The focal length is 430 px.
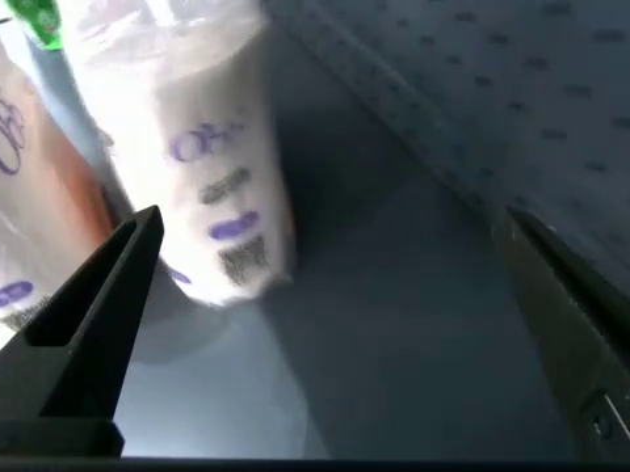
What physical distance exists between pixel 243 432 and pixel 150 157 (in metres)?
0.138

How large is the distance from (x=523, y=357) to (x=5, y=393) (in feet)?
0.753

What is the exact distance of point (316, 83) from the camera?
36.8 cm

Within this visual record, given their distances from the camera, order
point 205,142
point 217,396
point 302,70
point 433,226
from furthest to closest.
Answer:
1. point 302,70
2. point 433,226
3. point 217,396
4. point 205,142

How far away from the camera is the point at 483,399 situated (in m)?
0.218

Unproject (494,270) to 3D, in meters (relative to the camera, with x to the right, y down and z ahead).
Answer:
(0.104, 0.020, 0.254)

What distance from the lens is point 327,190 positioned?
299 millimetres

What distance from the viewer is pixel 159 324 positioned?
249 millimetres

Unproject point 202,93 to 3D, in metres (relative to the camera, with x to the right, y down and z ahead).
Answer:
(-0.043, -0.054, 0.161)

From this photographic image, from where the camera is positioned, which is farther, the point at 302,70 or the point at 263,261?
the point at 302,70

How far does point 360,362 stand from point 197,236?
108mm

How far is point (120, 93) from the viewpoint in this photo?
0.153m

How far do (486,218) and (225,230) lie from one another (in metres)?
0.167

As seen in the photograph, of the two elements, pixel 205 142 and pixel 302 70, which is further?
pixel 302 70

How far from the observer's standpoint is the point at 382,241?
10.71 inches

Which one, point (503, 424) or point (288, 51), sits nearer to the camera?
point (503, 424)

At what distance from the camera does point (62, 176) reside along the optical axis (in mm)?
229

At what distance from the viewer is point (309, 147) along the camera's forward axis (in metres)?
0.326

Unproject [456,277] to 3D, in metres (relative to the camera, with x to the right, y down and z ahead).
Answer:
(0.083, 0.024, 0.254)

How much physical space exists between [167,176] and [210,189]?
2.0cm

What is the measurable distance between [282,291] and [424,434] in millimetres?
106

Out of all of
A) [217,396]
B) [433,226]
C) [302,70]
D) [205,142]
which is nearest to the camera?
[205,142]

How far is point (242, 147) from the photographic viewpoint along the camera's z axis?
19.0 centimetres
